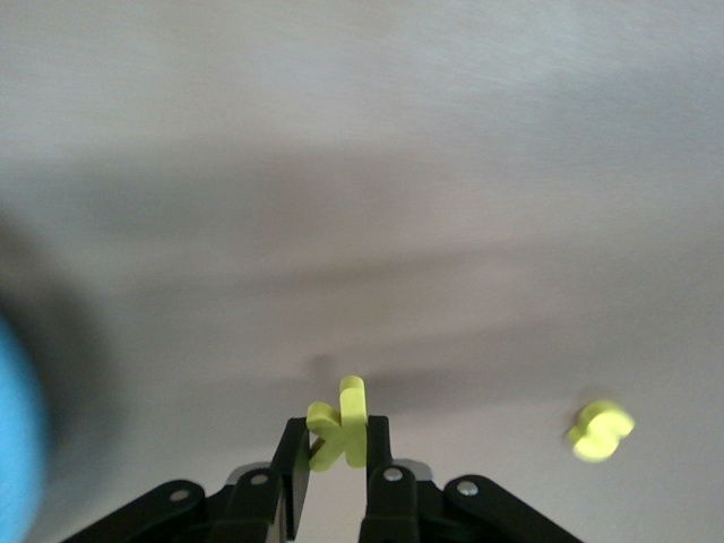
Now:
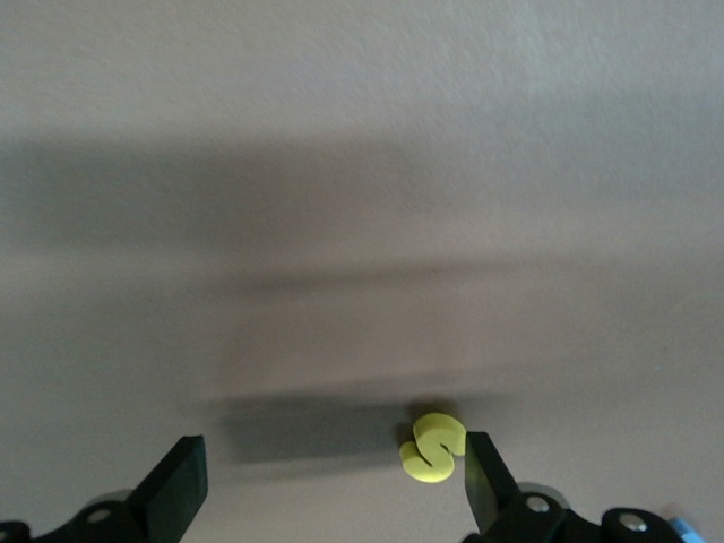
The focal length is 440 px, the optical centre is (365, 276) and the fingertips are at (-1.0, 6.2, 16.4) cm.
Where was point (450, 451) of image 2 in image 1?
[613, 432]
